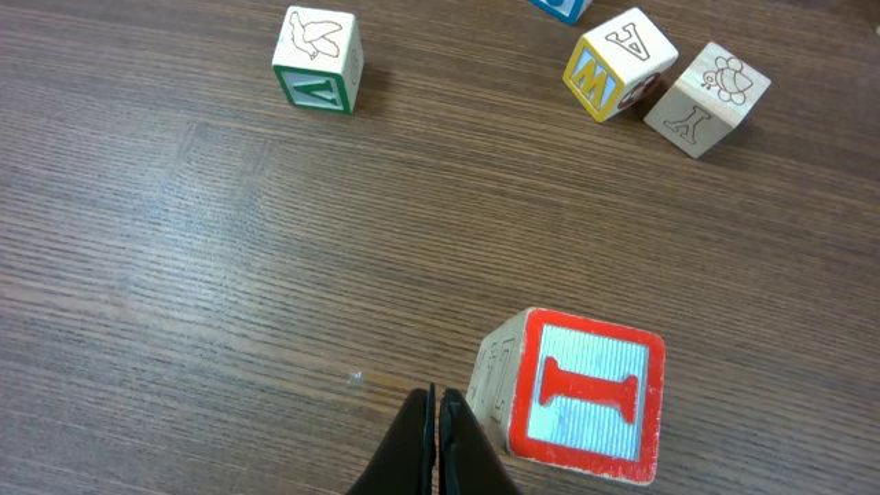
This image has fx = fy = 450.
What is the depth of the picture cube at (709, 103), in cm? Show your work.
Real span ≈ 3.0 cm
Edges: (679, 77), (736, 125)
Span in pixels = sqrt((736 - 679)^2 + (125 - 77)^2) = 75 px
Depth = focal length * real span / span in pixels = 450 * 3.0 / 75 = 18.0 cm
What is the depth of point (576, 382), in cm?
9.0
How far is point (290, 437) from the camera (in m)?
0.17
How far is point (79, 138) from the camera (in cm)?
20.2
